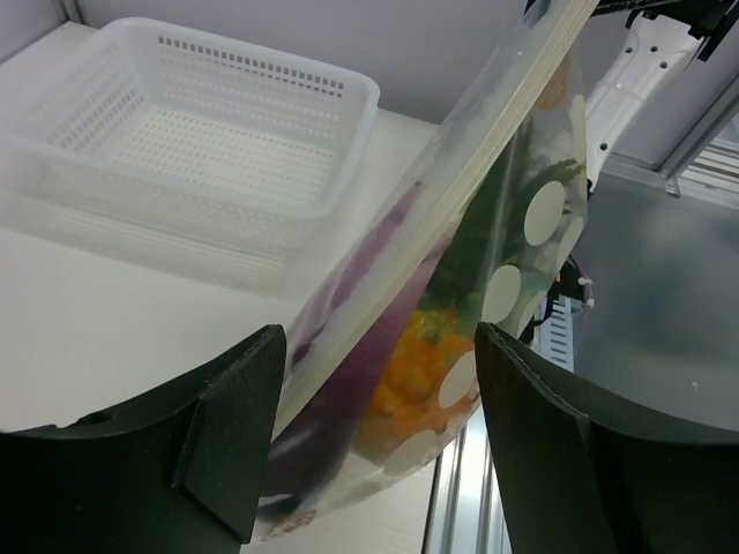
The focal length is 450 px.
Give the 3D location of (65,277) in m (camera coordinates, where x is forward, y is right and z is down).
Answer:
(0.456, -0.317, 0.000)

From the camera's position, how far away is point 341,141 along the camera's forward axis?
0.618 metres

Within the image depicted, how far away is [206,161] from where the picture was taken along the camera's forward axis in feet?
1.913

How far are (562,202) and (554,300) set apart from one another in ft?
1.187

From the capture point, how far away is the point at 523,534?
0.099m

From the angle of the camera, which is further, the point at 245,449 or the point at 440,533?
the point at 440,533

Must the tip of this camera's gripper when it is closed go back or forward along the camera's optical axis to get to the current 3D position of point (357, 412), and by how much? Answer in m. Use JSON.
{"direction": "forward", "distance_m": 0.029}

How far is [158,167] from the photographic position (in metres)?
0.562

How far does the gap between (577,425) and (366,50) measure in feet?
2.372

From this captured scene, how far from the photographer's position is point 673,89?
63.3 cm

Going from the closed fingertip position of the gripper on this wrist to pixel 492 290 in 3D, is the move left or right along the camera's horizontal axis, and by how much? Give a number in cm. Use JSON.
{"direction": "right", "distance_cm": 4.9}

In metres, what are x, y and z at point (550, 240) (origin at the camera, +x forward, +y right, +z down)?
(0.208, 0.081, -0.017)

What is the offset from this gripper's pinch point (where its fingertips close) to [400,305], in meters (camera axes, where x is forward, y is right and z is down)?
(0.012, 0.008, -0.009)

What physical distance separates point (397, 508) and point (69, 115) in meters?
0.540

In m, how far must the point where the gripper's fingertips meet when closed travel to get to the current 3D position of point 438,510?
0.298

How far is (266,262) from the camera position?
19.89 inches

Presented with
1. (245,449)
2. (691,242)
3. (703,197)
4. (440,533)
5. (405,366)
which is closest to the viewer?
(245,449)

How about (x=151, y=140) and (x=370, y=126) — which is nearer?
(x=370, y=126)

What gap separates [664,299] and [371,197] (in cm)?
39.4

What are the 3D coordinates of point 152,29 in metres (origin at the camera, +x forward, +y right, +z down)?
(0.568, -0.283, -0.316)

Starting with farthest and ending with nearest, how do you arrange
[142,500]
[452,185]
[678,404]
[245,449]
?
[678,404] > [452,185] > [245,449] > [142,500]

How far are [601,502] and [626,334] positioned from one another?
0.528 m

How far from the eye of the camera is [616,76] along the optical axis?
436 mm

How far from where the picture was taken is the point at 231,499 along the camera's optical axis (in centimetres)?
9.7

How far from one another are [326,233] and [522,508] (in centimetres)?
46.6

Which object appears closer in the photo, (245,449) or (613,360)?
(245,449)

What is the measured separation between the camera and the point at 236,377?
10.0 centimetres
